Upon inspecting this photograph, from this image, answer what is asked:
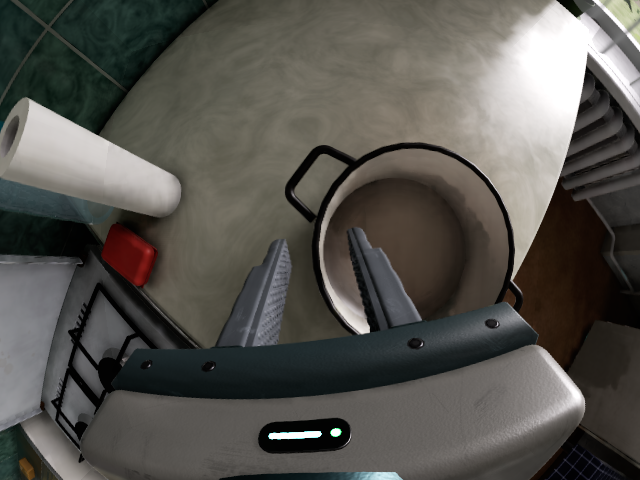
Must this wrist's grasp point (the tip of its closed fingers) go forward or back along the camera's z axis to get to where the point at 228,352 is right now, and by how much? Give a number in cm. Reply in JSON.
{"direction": "back", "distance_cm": 13.2}

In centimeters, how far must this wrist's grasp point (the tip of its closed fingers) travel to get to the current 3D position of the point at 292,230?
10.8

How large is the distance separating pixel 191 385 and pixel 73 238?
0.591 m

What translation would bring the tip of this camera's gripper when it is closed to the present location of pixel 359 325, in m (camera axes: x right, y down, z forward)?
(0.036, 0.070, 0.030)

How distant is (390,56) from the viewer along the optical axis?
0.319m

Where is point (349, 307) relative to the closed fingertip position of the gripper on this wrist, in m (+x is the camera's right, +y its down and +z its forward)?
(0.033, 0.066, 0.085)

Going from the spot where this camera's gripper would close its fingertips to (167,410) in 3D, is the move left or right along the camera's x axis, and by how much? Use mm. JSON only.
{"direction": "left", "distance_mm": 37}

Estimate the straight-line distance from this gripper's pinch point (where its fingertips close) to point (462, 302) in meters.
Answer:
0.163

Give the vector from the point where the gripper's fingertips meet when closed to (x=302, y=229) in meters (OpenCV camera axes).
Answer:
(-0.018, -0.018, 0.102)

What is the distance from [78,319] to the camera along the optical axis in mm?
357

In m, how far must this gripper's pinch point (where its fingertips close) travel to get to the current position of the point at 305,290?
0.111

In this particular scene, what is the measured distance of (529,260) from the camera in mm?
1110

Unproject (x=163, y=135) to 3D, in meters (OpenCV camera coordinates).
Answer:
(-0.219, -0.146, 0.329)

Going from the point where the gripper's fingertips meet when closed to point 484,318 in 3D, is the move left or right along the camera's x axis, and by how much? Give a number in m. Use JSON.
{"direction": "right", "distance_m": 0.049}

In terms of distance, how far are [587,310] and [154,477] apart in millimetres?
1944

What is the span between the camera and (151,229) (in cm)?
32.1

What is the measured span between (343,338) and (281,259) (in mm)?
104

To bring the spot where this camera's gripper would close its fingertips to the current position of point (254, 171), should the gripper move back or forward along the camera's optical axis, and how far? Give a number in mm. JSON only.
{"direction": "forward", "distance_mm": 110}

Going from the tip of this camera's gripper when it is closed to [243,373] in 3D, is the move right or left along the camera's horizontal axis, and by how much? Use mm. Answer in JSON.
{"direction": "left", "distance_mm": 19}

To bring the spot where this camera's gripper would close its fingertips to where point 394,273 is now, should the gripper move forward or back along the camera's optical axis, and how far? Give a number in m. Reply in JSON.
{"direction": "back", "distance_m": 0.080}
